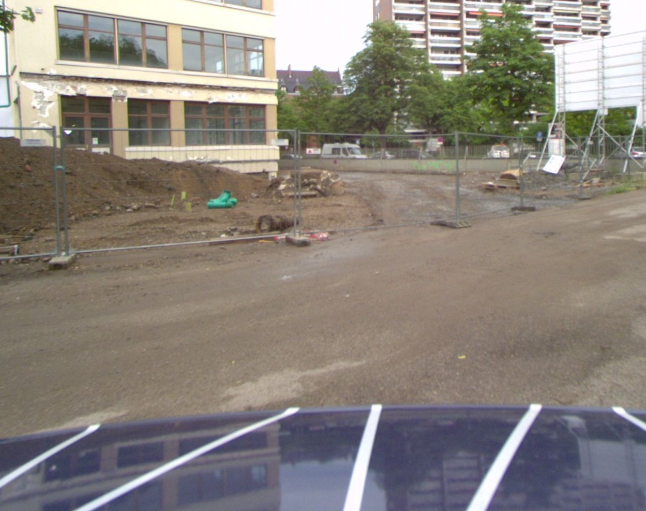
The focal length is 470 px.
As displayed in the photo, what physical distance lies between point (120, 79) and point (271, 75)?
344 inches

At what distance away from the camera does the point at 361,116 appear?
38.1 metres

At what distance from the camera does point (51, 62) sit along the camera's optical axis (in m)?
22.6

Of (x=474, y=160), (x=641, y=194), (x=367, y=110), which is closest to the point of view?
(x=641, y=194)

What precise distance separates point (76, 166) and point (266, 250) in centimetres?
903

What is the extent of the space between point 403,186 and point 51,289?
607 inches

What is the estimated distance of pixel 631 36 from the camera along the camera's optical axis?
61.9ft

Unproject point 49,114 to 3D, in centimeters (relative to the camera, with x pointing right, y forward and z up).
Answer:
(-1278, 2310, 679)

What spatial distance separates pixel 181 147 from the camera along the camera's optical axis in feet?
87.9

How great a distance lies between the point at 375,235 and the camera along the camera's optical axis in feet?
31.4

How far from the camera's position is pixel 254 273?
7190mm

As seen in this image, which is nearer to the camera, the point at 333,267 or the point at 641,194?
the point at 333,267

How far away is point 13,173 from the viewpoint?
12.2 metres

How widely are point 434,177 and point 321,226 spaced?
14715mm

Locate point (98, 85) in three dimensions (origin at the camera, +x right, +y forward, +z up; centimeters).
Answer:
(-1119, 2408, 860)

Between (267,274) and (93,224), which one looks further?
(93,224)

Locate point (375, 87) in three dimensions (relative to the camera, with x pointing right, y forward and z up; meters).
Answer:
(4.71, 39.29, 14.69)

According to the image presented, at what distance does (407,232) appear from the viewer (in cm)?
926

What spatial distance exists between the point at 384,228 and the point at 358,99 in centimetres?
3006

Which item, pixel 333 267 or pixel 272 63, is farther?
pixel 272 63

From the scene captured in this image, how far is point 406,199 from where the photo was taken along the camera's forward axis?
15.3 meters

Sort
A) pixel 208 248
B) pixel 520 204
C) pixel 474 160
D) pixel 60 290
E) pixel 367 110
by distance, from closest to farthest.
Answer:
1. pixel 60 290
2. pixel 208 248
3. pixel 520 204
4. pixel 474 160
5. pixel 367 110

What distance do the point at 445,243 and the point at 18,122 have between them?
23.4 meters
